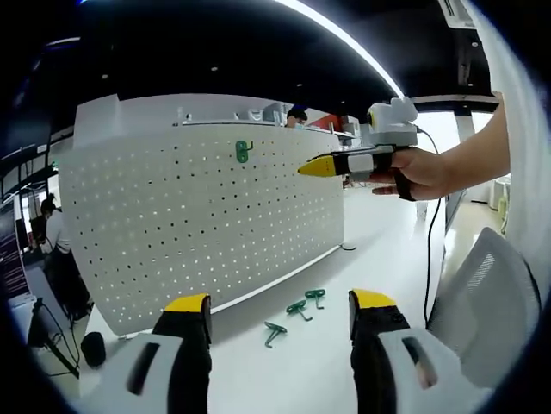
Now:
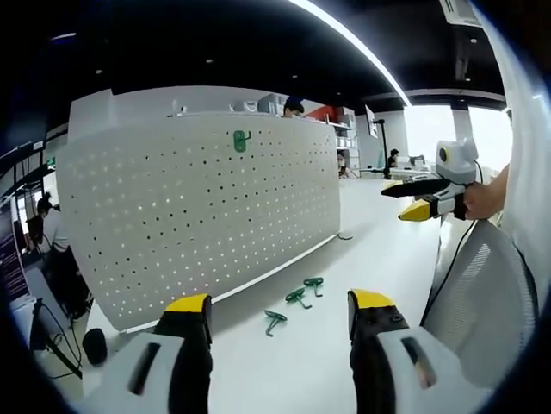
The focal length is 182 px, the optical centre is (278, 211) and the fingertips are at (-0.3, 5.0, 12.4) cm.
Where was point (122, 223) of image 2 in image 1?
[124, 231]
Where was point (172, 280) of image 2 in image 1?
[173, 289]
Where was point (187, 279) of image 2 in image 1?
[187, 289]
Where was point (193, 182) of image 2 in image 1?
[194, 192]
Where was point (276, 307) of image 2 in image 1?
[277, 319]
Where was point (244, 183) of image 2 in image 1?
[246, 193]
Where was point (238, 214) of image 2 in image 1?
[240, 225]
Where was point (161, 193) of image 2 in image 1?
[162, 202]
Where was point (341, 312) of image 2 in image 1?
[342, 320]
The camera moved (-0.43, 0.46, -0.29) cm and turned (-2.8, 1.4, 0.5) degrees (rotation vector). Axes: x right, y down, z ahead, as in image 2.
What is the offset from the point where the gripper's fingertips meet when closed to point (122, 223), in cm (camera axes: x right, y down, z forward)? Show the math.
Match in image 1: (124, 231)
Lens distortion: too large to triangulate
Estimated depth: about 21.6 cm
Right of the camera: about -25.4 cm
Down from the camera: about 2.1 cm
From the fingertips = (right, down, depth) - fingertips = (-25.4, 2.1, 21.6) - (-0.3, 5.0, 12.4) = (-25.1, -2.9, 9.2) cm
Between the fingers? no
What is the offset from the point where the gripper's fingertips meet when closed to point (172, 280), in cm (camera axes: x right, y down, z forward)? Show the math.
Match in image 1: (173, 289)
Lens distortion: too large to triangulate
Estimated depth: about 28.2 cm
Right of the camera: about -19.8 cm
Down from the camera: about 13.0 cm
From the fingertips = (right, down, depth) - fingertips = (-19.8, 13.0, 28.2) - (-0.3, 5.0, 12.4) = (-19.5, 8.0, 15.8) cm
Between the fingers? no
